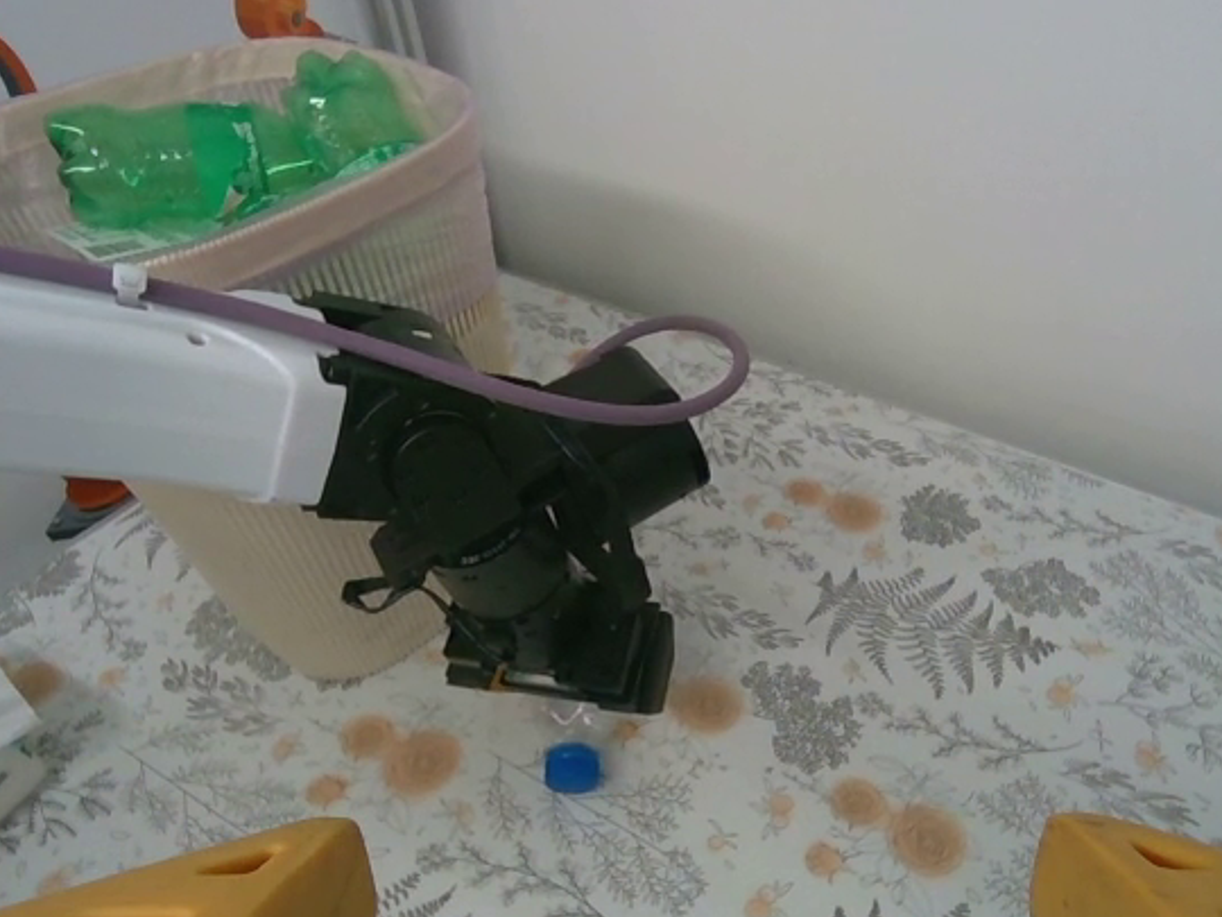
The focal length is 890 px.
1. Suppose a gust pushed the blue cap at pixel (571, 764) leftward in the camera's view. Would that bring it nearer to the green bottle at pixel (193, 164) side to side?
yes
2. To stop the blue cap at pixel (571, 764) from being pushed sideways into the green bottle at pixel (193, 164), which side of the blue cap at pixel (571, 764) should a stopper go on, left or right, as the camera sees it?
left
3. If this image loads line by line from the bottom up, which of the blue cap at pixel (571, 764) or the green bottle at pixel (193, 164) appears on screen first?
the blue cap
